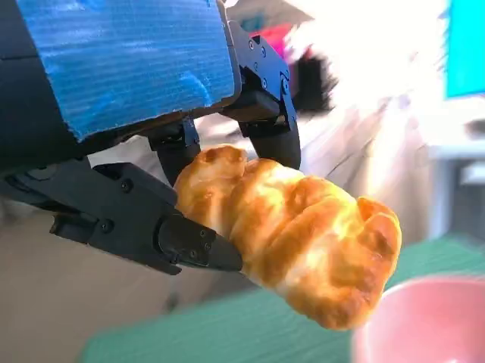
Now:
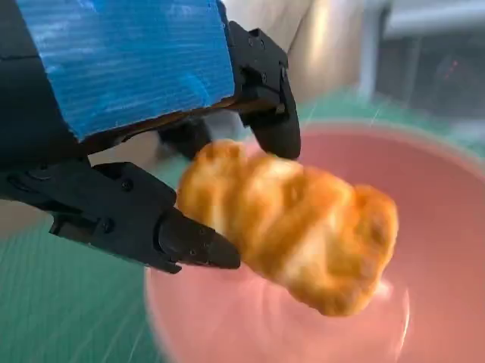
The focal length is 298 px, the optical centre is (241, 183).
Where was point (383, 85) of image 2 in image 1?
[457, 226]
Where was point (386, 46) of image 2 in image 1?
[460, 194]
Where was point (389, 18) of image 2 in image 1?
[462, 171]
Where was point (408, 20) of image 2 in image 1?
out of view
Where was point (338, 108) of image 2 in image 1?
[441, 253]
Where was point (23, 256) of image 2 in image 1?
[149, 349]
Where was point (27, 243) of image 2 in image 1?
[151, 335]
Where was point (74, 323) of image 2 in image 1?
out of view
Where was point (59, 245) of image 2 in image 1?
[183, 344]
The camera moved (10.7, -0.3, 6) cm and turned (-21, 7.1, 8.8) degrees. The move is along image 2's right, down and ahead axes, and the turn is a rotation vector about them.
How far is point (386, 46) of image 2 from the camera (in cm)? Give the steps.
Same point in image 1: (460, 194)
Lens distortion: small
With the camera's turn undone = (460, 194) rotated by (21, -7.1, -8.8) degrees = (412, 53)
Shift in x = 412 − 386 = 26 px
Pixels from centre = 412 − 241 = 171 px
Depth = (focal length × move right − pixels from centre × move ahead) / shift = (298 × 10.7 − 171 × 6) / 26 = (3188.6 − 1026) / 26 = 2162.6 / 26 = 83.2 cm
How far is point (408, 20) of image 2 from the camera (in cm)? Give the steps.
Same point in image 1: out of view, so can't triangulate
Estimated depth ≈ 74.8 cm
